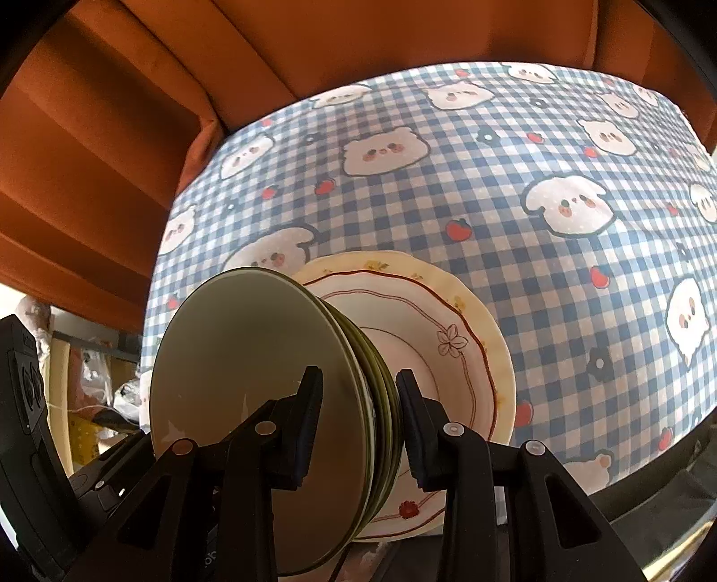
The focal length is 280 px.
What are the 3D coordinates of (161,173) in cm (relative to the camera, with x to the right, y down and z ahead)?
(-39.5, -27.0, 40.6)

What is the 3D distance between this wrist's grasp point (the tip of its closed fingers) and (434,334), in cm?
6.2

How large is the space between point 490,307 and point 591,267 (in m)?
0.11

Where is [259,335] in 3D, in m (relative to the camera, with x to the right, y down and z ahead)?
(-0.050, 0.014, 0.136)

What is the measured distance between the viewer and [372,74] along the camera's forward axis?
34.5 cm

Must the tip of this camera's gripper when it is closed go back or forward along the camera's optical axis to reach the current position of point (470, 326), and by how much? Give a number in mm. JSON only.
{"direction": "forward", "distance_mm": 32}

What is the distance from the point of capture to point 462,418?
0.462 ft

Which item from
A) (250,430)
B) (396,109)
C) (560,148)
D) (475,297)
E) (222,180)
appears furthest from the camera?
(222,180)

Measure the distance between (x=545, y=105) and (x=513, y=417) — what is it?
0.41m

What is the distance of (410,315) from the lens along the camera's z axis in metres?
0.17

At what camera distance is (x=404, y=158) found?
271mm

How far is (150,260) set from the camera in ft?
1.97

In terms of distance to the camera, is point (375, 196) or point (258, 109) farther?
point (258, 109)

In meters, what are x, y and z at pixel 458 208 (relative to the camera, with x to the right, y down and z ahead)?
(0.096, -0.093, 0.234)

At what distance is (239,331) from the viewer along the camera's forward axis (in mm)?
134

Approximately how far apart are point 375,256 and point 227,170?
335 mm

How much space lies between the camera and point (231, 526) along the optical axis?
41mm

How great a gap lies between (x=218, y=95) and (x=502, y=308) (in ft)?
1.64

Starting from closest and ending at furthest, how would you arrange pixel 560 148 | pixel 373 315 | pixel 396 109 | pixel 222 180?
pixel 373 315 < pixel 560 148 < pixel 396 109 < pixel 222 180

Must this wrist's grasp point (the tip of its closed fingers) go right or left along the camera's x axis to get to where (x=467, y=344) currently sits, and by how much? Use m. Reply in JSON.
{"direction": "right", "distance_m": 0.063}

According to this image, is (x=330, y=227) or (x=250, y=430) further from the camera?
(x=330, y=227)

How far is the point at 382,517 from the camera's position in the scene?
0.13 meters

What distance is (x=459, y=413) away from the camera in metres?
0.14

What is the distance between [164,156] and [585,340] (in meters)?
0.70

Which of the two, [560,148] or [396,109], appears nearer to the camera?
[560,148]

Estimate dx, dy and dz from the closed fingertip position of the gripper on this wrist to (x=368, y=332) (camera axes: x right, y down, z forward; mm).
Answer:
(7, -19, 64)

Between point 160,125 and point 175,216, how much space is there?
21.9 centimetres
